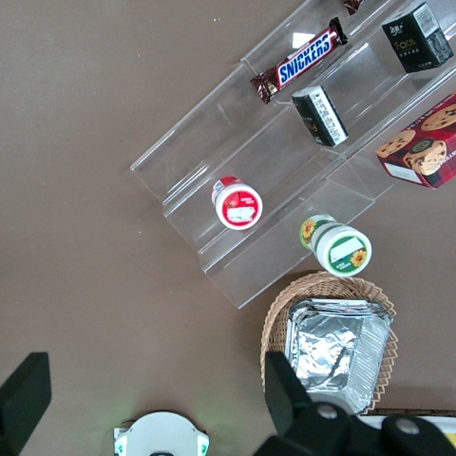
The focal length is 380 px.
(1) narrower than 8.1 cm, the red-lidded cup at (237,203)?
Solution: yes
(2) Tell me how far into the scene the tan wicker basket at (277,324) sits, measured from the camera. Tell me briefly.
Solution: Somewhere near 65.7 cm.
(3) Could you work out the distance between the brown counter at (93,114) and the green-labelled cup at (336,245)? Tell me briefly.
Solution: Roughly 38.5 cm in a straight line.
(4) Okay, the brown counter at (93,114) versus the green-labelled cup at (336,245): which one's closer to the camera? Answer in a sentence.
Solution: The green-labelled cup sits closer.
